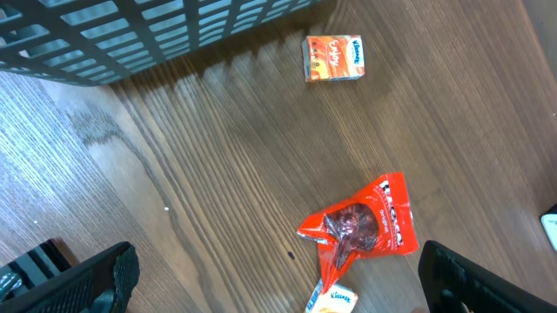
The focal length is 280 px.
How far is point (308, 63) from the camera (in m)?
0.346
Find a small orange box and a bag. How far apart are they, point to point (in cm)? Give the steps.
Small orange box: at (333, 52), depth ≈ 34.6 cm
Bag: at (362, 229), depth ≈ 34.0 cm
Difference in the image plane ≈ 21.8 cm
Depth difference = 34.6 - 34.0 = 0.6 cm
Total distance = √(difference in the image plane² + depth difference²) = √(21.8² + 0.6²) = 21.8 cm
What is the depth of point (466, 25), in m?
0.422
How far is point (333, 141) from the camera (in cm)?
37.8
